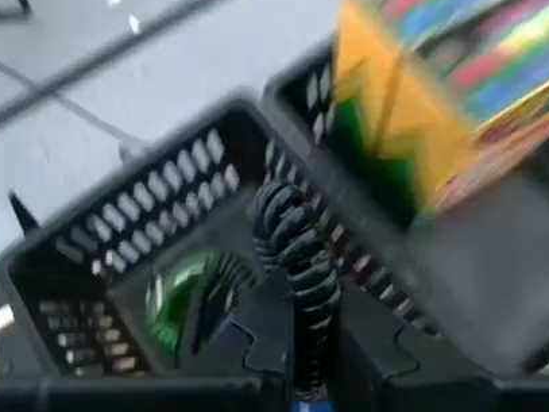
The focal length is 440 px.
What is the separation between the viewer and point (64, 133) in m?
1.387

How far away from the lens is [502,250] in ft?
0.624

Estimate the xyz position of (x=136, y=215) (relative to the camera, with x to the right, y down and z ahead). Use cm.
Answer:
(-5.6, 0.4, 17.5)

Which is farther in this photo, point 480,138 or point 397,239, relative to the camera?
point 397,239

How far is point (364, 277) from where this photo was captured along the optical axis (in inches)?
6.30

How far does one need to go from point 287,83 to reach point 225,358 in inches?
5.07

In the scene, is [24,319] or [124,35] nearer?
[24,319]

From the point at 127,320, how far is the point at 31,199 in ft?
4.315

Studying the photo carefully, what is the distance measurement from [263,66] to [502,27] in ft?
4.425

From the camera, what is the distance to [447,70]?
0.367 feet

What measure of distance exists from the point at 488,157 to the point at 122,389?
0.139 m

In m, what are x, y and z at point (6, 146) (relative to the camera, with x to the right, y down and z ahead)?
(-0.871, -0.192, 1.395)

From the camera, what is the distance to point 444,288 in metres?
0.186

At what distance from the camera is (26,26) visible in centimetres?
156.6

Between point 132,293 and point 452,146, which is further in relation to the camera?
point 132,293

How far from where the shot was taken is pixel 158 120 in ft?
4.489

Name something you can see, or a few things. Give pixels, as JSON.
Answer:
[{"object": "black coiled band", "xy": [296, 245]}]

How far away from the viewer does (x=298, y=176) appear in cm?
16.2
